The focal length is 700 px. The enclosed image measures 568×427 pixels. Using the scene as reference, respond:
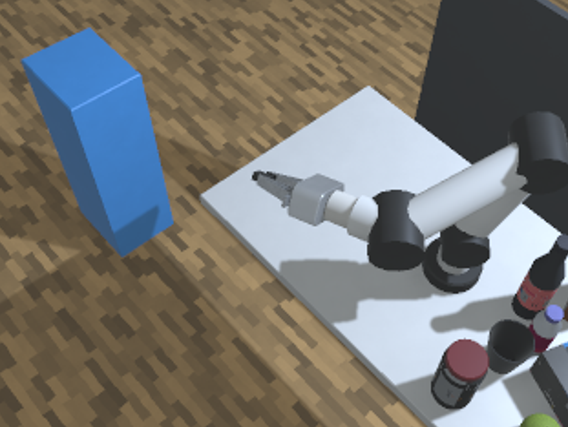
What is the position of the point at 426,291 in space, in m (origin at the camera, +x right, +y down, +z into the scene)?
(0.279, 0.151, 1.347)

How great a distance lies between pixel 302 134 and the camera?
1579 millimetres

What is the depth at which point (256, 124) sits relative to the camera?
2.822 metres

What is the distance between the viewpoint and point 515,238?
1417 mm

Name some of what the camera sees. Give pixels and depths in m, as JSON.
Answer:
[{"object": "cup", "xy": [508, 345], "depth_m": 1.267}]

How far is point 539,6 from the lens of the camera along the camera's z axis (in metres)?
1.447

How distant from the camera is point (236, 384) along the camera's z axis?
2202mm

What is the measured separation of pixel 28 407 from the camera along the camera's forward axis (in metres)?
2.168

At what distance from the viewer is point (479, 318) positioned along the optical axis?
131.2 centimetres

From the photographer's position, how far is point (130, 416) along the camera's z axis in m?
2.148
